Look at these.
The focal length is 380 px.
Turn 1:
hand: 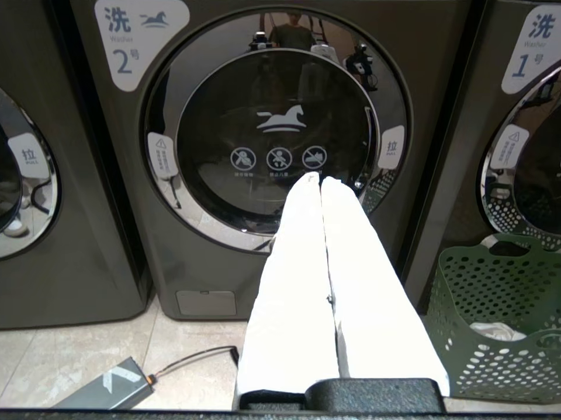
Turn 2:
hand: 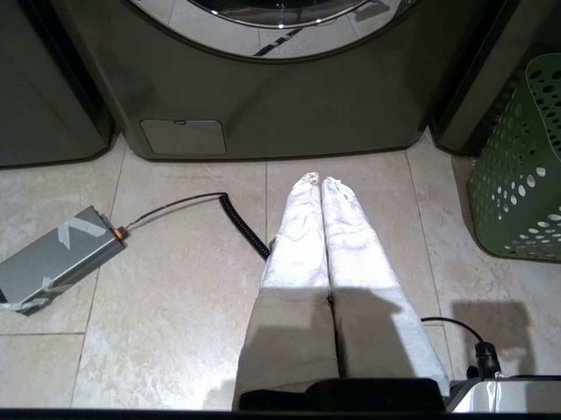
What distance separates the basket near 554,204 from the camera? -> 56.2 cm
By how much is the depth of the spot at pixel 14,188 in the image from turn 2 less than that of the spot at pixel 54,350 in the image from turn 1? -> 20.2 cm
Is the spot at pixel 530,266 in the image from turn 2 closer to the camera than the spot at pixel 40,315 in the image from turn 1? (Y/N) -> Y
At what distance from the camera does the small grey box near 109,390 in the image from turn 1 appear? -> 91.7 cm
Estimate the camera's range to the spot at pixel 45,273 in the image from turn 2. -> 70.4 cm
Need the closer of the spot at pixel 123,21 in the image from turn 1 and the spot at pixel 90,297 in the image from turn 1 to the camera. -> the spot at pixel 123,21 in the image from turn 1
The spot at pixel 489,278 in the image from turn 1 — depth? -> 99.8 cm
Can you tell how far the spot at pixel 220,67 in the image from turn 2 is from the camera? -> 64.3 cm
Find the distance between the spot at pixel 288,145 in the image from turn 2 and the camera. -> 83.3 cm
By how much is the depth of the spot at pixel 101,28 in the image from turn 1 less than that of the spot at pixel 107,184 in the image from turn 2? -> 23.8 cm
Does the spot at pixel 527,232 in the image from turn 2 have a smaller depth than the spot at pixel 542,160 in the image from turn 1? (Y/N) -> Y
